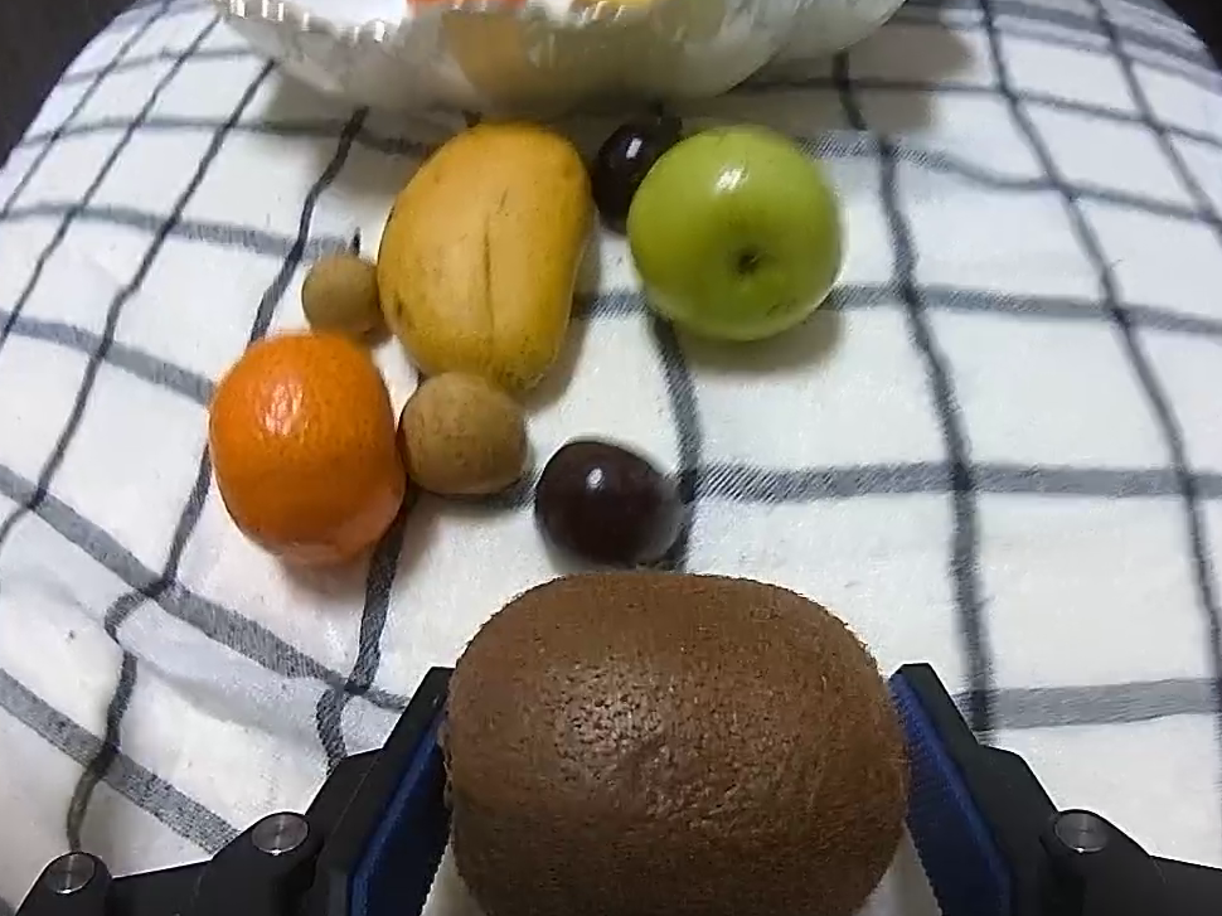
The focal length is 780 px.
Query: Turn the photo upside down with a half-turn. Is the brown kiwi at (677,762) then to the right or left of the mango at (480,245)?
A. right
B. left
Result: B
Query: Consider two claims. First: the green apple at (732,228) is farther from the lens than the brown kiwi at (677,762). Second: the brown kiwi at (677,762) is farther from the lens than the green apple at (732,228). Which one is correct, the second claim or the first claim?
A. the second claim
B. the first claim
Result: B
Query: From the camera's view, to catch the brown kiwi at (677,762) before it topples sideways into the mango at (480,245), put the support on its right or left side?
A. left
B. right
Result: A
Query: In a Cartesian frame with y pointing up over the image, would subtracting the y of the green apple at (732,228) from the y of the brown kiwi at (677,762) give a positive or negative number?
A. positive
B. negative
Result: B
